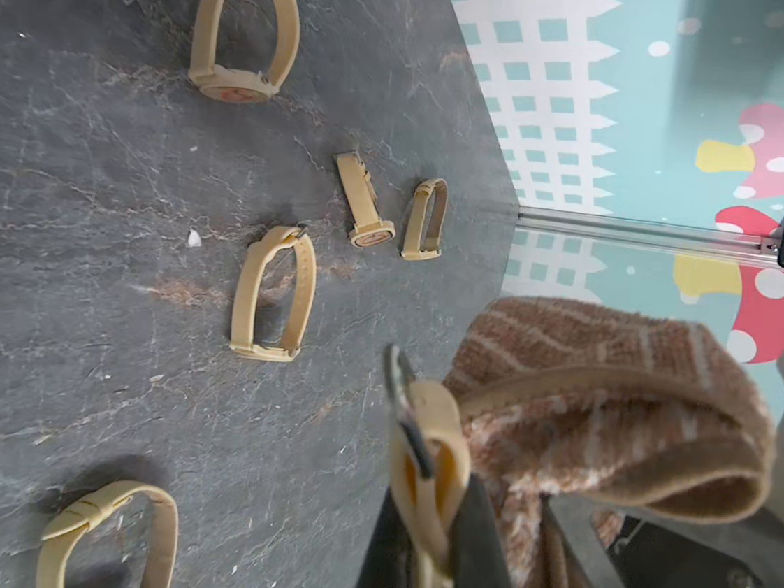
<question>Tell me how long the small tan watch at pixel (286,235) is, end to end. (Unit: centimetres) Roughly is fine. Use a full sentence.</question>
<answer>Tip to tip, the small tan watch at pixel (286,235) measures about 8 centimetres.</answer>
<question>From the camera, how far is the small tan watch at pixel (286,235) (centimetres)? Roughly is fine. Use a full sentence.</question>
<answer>The image puts the small tan watch at pixel (286,235) at a depth of 29 centimetres.</answer>
